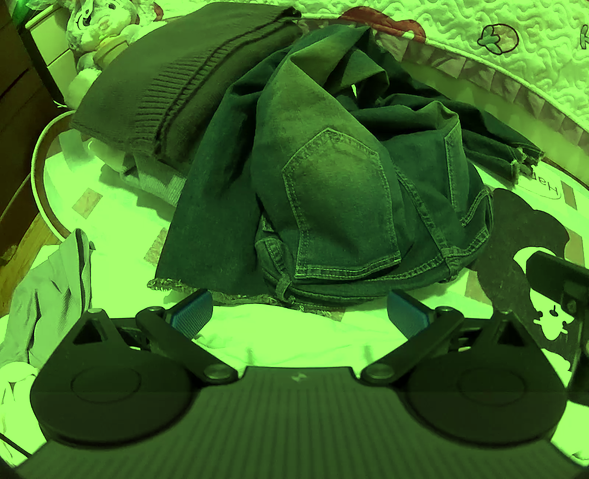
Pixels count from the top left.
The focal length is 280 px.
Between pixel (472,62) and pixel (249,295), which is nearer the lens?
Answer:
Pixel (249,295).
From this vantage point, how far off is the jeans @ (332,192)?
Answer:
25.5 cm.
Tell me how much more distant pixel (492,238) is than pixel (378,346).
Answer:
6.1 cm.
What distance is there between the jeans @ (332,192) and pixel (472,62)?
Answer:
40.7 cm.
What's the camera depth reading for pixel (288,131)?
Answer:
25.7 cm.
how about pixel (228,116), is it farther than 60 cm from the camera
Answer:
No.
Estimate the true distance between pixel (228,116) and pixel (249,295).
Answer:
19.3 cm.
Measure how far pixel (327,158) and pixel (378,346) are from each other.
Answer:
19.7 cm.
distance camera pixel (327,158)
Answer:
25.1 cm.
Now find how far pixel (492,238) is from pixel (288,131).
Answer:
31.5 cm.
